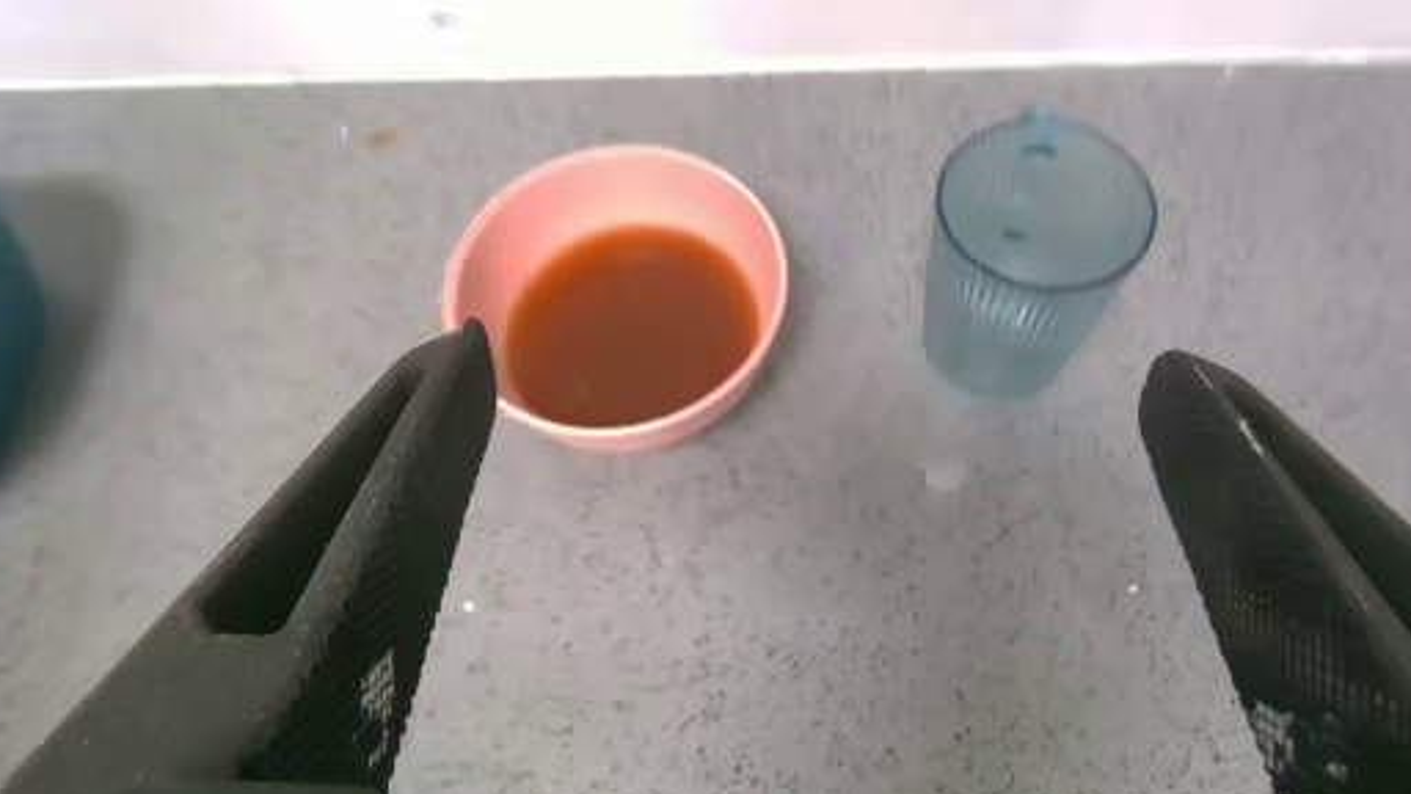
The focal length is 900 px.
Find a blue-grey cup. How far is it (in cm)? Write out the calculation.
Position in the image: (1045, 213)
Endpoints: (934, 366), (1097, 133)
Size in the image = √((1097 − 934)² + (366 − 133)²) = 284 px
Real size ≈ 12.3 cm
Distance = focal length × real size / size in the image = 900 × 12.3 / 284 = 39.0 cm
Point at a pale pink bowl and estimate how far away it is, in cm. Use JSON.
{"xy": [635, 183], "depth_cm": 42.9}
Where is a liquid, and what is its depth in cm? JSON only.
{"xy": [635, 323], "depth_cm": 43.8}
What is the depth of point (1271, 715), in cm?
9.3
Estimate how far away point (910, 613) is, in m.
0.390
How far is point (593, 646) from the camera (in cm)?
39.2
